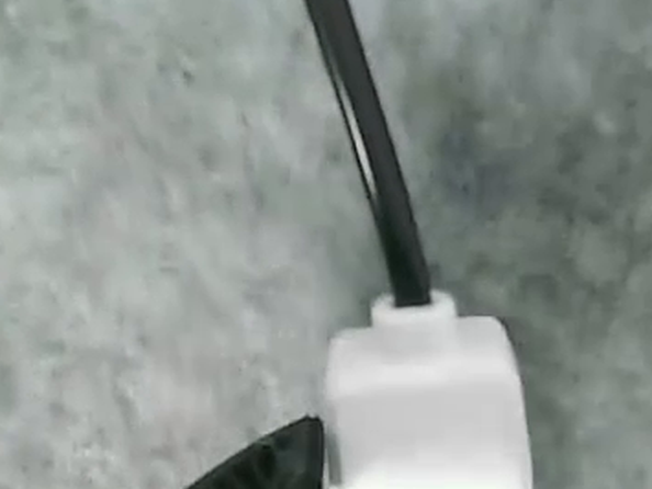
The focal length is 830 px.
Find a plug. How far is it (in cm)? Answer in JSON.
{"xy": [425, 394], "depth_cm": 11.4}
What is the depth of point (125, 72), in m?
0.123
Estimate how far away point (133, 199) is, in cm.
12.9
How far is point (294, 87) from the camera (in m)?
0.123
